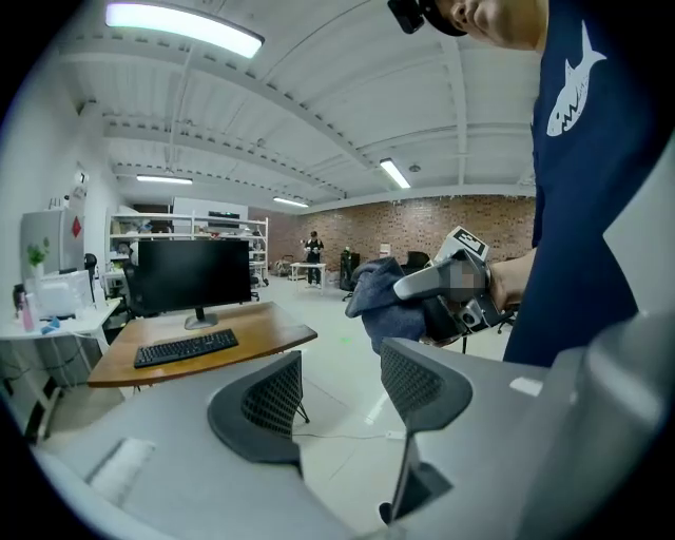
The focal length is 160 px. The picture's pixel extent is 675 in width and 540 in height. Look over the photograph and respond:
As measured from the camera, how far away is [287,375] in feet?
0.280

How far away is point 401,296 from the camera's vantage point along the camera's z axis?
17.4cm

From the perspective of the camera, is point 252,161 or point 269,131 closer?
point 269,131

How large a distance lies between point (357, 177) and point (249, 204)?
10.467 feet

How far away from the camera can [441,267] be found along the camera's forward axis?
17.8 cm

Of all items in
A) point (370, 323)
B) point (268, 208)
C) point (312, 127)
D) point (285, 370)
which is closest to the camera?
point (285, 370)

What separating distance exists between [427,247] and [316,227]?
11.776 feet

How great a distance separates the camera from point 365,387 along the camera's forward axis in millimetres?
1164

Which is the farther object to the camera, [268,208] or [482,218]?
[268,208]

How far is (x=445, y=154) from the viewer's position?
2.086 metres

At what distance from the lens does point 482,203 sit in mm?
2600

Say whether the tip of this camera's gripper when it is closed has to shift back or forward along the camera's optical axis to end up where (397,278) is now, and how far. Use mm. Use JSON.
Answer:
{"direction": "forward", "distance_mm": 79}

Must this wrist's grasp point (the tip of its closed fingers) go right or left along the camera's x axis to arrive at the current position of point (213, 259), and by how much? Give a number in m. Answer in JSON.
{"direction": "left", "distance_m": 0.696}

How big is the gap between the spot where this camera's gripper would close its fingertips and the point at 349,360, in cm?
172.1

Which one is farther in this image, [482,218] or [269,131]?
[482,218]

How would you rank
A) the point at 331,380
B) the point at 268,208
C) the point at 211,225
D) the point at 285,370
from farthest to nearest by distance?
the point at 268,208 > the point at 211,225 > the point at 331,380 > the point at 285,370

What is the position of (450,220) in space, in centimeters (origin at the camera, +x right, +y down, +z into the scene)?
(246.1, -97.3, 304.7)

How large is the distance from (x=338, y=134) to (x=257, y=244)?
11.332 feet

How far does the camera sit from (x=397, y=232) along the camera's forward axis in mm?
3798

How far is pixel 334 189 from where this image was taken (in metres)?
4.296

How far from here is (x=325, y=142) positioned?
225.3 centimetres

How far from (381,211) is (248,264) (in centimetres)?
383.7

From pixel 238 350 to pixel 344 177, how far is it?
156.34 inches

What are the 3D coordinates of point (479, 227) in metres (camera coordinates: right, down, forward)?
(2.950, -0.794, 2.684)

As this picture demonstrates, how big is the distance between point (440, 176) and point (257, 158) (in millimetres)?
3770

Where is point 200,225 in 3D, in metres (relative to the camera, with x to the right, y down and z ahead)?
(-3.555, -1.015, 3.249)

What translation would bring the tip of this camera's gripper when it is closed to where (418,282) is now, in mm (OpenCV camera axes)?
(83, -33, 63)
